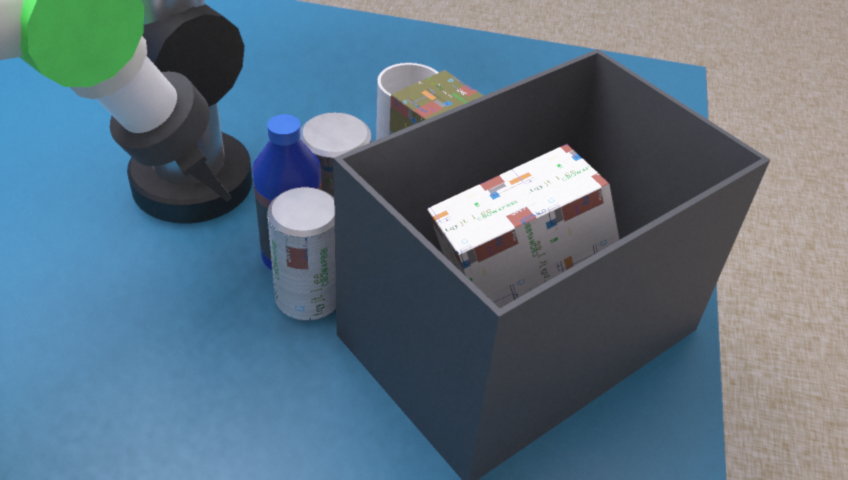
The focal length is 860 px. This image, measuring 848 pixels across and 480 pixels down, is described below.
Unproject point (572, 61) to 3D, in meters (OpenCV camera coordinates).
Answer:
(0.139, -0.167, 0.802)

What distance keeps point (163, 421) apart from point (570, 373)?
1.166 ft

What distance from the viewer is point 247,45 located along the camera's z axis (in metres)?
1.190

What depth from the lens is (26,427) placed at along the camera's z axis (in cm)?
74.0

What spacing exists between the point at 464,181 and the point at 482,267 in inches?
6.17

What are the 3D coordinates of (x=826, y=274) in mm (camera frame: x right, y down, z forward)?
(936, 80, 1997)

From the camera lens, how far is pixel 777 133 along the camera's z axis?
238.6cm

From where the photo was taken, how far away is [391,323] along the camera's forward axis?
0.717 metres

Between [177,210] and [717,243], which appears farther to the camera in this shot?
[177,210]

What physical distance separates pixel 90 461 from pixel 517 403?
360 millimetres

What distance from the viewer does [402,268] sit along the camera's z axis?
659 mm

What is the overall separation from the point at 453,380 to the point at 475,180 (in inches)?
8.84

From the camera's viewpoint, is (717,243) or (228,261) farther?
(228,261)

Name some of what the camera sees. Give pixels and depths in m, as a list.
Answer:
- can [303, 253]: 0.774 m

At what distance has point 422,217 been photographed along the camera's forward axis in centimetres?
79.7

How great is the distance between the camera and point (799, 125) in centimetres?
242.0

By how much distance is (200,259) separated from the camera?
0.894m

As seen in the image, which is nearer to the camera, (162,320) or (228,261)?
(162,320)
